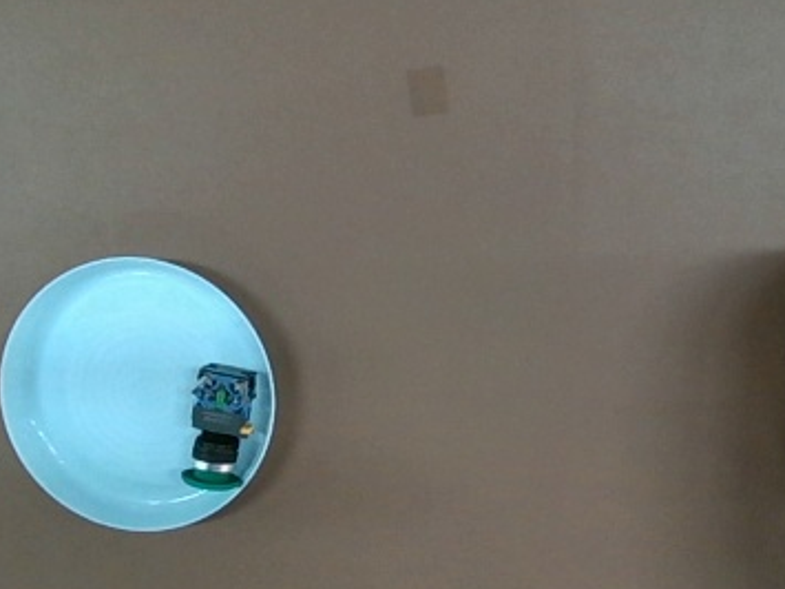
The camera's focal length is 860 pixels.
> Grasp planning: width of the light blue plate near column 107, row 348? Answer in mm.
Approximately 182mm.
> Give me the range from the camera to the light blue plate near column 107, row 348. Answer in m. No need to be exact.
Approximately 0.57m.
